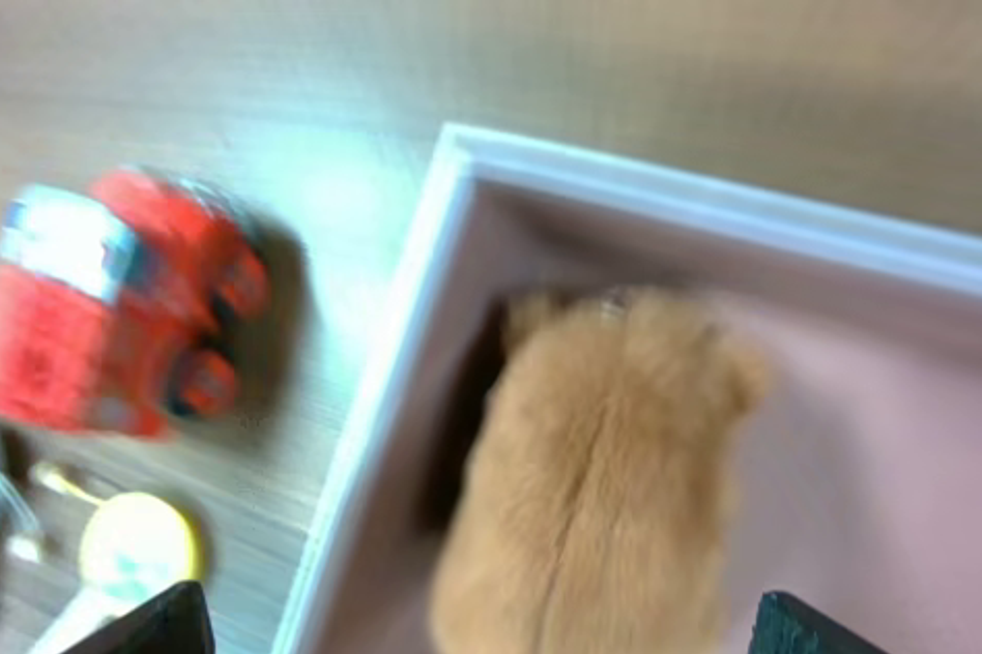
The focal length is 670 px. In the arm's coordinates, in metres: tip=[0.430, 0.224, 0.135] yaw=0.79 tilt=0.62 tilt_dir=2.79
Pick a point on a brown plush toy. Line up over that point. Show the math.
Brown plush toy: at (591, 497)
Spot straight below the gripper: (559, 564)
Gap right in the image ~ 0.006 m
Gap up in the image ~ 0.015 m
Image right, in the arm's axes = (cos(yaw), sin(yaw)) = (cos(0.79), sin(0.79)) = (0.704, 0.710)
Image up, in the arm's axes = (-sin(yaw), cos(yaw)) = (-0.710, 0.704)
Move = gap right * image right + gap up * image up = 0.006 * (0.704, 0.710) + 0.015 * (-0.710, 0.704) = (-0.006, 0.015) m
Target = tip + move = (0.430, 0.224) + (-0.006, 0.015) = (0.424, 0.239) m
Distance to move = sqrt((-0.006)**2 + 0.015**2) = 0.016 m
Lined up before the move (within 0.02 m)? 0.016 < 0.02, so yes
